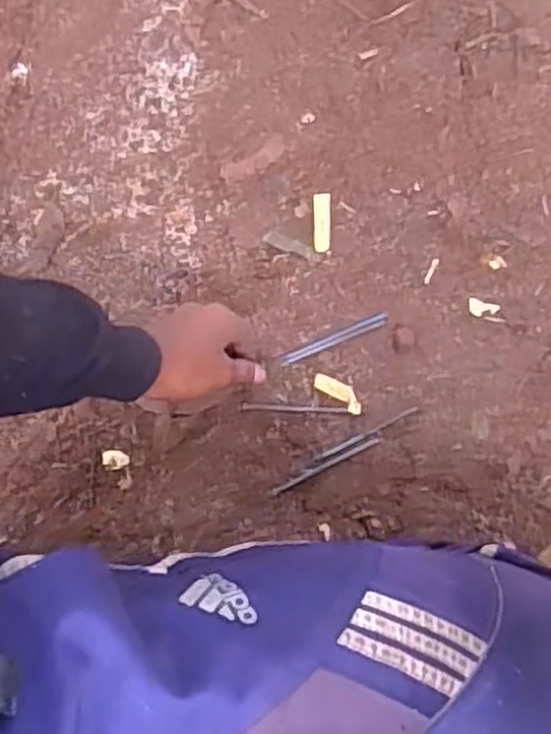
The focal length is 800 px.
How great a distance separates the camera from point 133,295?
2.476ft

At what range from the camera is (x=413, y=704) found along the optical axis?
41.5 centimetres

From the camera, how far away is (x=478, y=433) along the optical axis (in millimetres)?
671

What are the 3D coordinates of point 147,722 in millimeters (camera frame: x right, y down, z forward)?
(-59, 165, 382)

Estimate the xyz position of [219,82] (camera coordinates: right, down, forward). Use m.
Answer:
(-0.057, -0.292, 0.816)

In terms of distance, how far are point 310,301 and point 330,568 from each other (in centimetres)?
32.9

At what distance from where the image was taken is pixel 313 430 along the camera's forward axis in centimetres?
68.9

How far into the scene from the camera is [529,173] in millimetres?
739

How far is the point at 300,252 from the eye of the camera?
0.74 meters

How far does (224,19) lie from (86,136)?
0.19 metres

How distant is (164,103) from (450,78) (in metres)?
0.29

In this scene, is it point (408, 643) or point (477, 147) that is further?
point (477, 147)

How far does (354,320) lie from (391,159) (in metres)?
0.17

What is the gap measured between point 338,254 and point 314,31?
256 mm

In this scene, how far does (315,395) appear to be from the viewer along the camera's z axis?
698 mm

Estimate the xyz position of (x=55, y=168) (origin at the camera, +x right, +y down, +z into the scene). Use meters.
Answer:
(-0.219, -0.199, 0.810)

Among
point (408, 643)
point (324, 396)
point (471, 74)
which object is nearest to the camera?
point (408, 643)

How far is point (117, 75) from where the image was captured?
2.722 ft

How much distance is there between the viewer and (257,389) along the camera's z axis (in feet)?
2.32

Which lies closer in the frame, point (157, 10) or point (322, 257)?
point (322, 257)

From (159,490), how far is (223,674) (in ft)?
1.01

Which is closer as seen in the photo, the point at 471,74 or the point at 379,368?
the point at 379,368

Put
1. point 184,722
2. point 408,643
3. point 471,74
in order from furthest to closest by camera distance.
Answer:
point 471,74
point 408,643
point 184,722
